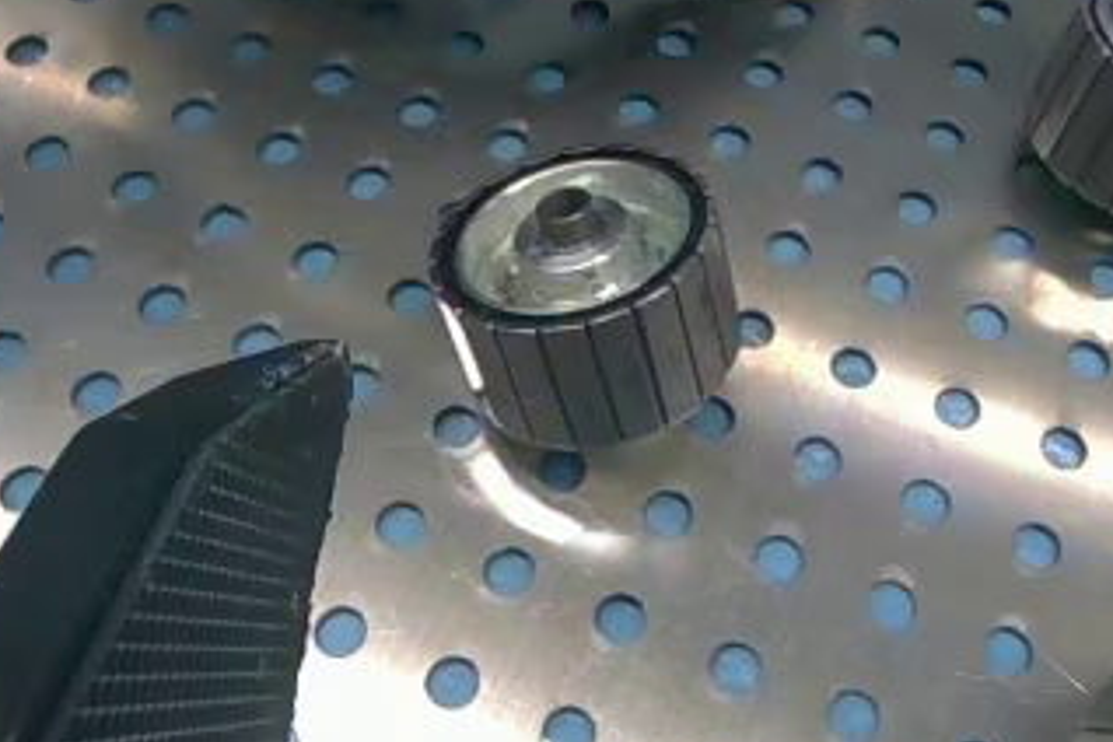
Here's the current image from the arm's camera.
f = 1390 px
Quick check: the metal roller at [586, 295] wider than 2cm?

yes

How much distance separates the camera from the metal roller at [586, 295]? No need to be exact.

0.19m

